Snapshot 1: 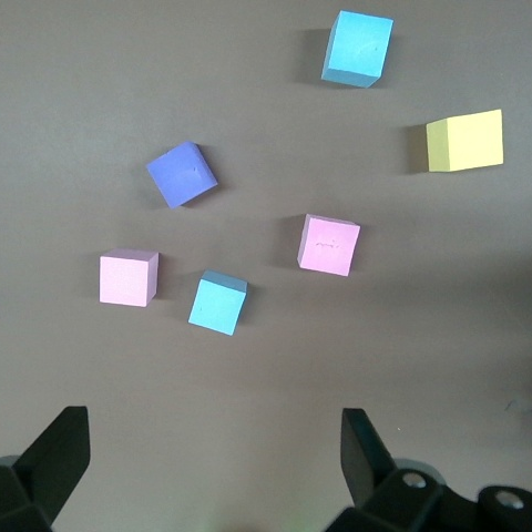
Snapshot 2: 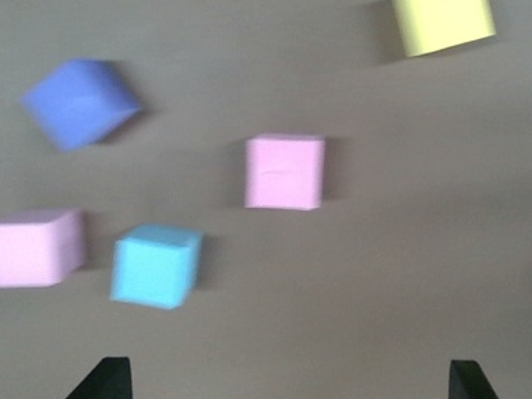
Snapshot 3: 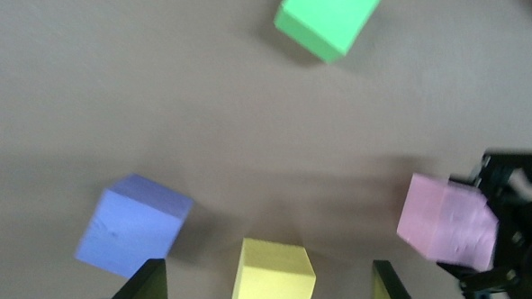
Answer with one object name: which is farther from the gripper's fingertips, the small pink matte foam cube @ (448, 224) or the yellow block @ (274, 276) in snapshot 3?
small pink matte foam cube

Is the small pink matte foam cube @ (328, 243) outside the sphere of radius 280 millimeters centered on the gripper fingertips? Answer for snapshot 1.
yes

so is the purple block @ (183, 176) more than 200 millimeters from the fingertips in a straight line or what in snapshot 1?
yes

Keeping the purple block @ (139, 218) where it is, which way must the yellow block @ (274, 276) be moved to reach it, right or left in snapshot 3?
left

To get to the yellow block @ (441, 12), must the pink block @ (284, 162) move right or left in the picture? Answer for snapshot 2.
right

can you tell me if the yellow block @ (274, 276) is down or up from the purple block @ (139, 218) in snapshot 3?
down

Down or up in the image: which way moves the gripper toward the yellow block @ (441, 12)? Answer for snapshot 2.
up

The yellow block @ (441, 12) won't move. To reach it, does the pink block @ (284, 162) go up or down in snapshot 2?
up

